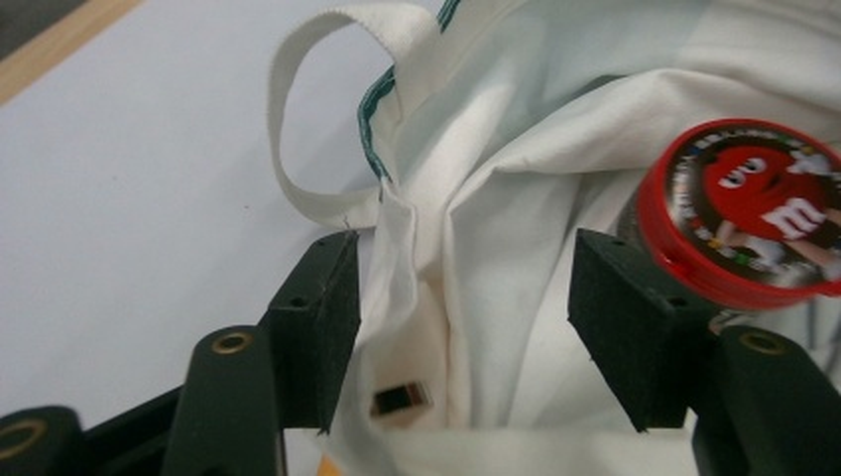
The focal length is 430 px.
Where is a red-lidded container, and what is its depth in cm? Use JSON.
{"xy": [746, 213], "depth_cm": 13.1}
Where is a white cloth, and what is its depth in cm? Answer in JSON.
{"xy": [467, 246], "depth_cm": 17.7}
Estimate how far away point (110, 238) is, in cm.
23.6
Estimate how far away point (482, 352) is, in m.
0.180
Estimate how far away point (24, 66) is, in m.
0.320
